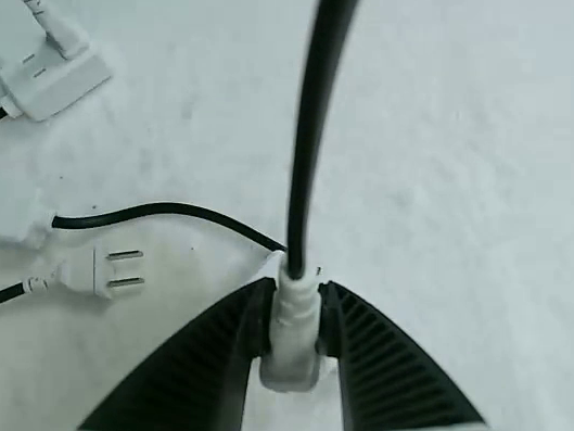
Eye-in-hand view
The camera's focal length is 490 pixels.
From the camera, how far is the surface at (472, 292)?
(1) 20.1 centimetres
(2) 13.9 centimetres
(1) 20.1 centimetres
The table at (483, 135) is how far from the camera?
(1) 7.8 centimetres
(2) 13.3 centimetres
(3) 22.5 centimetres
(3) 22.5 centimetres
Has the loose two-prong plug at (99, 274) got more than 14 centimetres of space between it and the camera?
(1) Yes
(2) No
(1) Yes
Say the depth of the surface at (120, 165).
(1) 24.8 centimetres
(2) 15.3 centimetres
(1) 24.8 centimetres
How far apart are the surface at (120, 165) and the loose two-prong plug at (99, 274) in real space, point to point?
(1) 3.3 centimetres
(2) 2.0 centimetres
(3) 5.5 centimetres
(3) 5.5 centimetres
